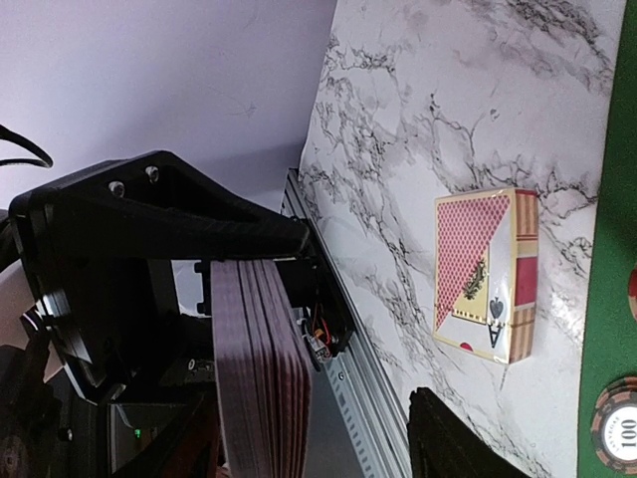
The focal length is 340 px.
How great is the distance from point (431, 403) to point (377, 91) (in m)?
0.29

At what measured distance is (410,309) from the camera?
10.39 inches

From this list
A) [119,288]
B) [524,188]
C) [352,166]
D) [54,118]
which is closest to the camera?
[119,288]

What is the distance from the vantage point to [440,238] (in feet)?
0.66

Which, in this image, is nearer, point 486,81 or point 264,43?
point 486,81

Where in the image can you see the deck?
(261, 368)

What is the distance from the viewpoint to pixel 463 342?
7.05 inches

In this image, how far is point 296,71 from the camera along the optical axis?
47.2cm

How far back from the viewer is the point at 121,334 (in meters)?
0.12

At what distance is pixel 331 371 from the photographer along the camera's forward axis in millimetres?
414

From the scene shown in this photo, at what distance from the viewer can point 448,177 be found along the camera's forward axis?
0.22 metres

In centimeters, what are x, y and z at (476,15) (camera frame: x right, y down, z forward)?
(10.9, -14.5, 17.5)

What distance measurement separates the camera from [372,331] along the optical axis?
32.0cm

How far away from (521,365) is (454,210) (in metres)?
0.10

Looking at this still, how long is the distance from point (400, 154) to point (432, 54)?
88mm

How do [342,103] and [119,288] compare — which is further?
[342,103]

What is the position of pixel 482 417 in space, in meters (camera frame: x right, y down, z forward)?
(0.111, 0.116, 0.181)

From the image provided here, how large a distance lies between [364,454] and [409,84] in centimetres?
37.5
